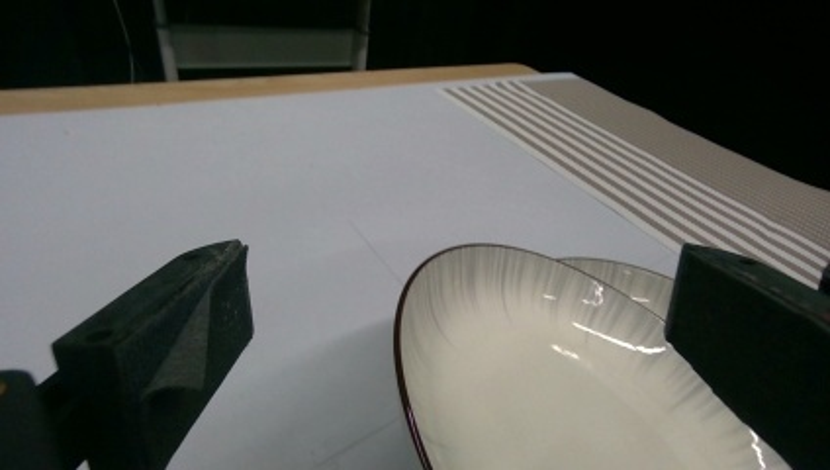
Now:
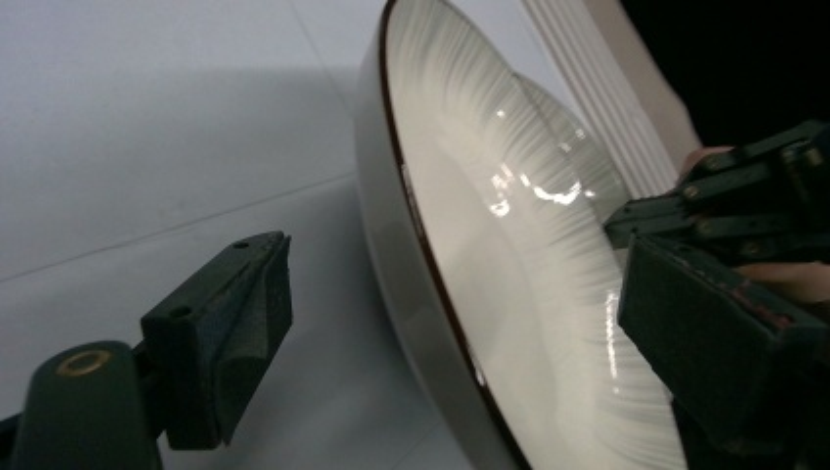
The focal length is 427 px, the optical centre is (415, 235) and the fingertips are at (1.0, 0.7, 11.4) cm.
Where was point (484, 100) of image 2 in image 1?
[546, 291]
